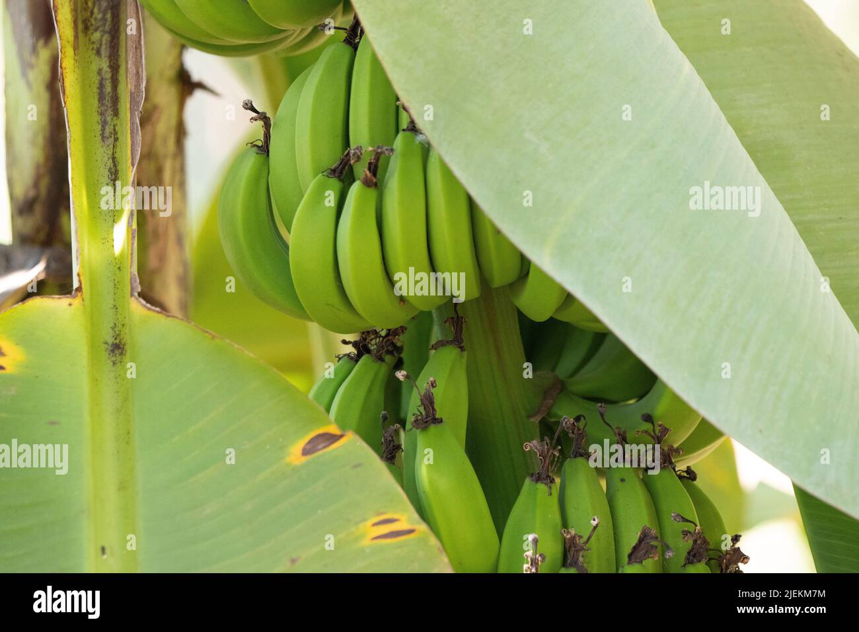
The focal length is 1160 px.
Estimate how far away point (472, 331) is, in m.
0.90
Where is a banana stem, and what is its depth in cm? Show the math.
Location: (497, 400)
Edges: (484, 285), (501, 531)
Size in pixels = sqrt((501 - 484)^2 + (531 - 285)^2) = 247 px
Physical size ≈ 19.2 cm
Distance = focal length * physical size / size in pixels = 1160 * 19.2 / 247 = 90.2 cm
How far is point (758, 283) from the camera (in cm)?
63.3
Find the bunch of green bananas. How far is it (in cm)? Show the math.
Location: (420, 430)
Edges: (248, 103), (673, 572)
Size in pixels = sqrt((673 - 248)^2 + (572 - 103)^2) = 633 px
Physical size ≈ 46.6 cm
Distance = focal length * physical size / size in pixels = 1160 * 46.6 / 633 = 85.4 cm
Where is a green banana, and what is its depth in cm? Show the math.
Location: (256, 228)
Edges: (242, 104), (271, 305)
Size in pixels = sqrt((271 - 242)^2 + (305 - 104)^2) = 203 px
Physical size ≈ 16.0 cm
Distance = focal length * physical size / size in pixels = 1160 * 16.0 / 203 = 91.4 cm
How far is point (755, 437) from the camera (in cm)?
60.3
